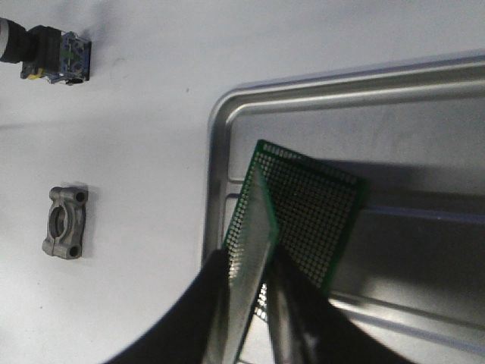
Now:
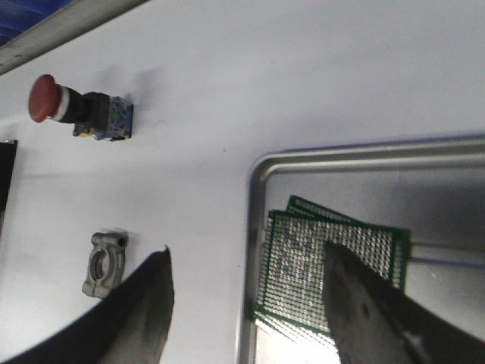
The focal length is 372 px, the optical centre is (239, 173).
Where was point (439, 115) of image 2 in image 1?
[438, 32]
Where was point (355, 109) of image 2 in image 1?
[336, 31]
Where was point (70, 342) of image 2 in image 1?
on the gripper
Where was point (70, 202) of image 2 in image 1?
[30, 155]
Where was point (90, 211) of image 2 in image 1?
[50, 164]
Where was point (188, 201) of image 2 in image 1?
[149, 150]
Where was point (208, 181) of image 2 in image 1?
[169, 127]
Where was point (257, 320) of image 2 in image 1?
hidden
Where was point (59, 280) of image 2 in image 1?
[22, 238]
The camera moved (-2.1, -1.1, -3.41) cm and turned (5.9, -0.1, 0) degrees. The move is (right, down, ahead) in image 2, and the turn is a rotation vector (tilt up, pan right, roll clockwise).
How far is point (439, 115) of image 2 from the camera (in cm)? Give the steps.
Match in image 1: (438, 32)
Lens distortion: small
Corrected for the turn = (438, 32) rotated by (-5.9, 0.1, 0) degrees = (432, 74)
Disparity in y = 74 - 115 = -41 px
Pixels from centre = 74 - 173 = -99 px
Depth = (focal length * move down - pixels from centre * move ahead) / disparity = (372 * (-1.1) - (-99) * (-3.41)) / (-41) = (-409.2 - 337.59) / (-41) = -746.79 / (-41) = 18.2 cm
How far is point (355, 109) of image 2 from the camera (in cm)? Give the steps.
Match in image 1: (336, 31)
Lens distortion: small
Corrected for the turn = (336, 31) rotated by (-5.9, 0.1, 0) degrees = (333, 73)
Disparity in y = 73 - 109 = -36 px
Pixels from centre = 73 - 173 = -100 px
Depth = (focal length * move down - pixels from centre * move ahead) / disparity = (372 * (-1.1) - (-100) * (-3.41)) / (-36) = (-409.2 - 341) / (-36) = -750.2 / (-36) = 20.8 cm
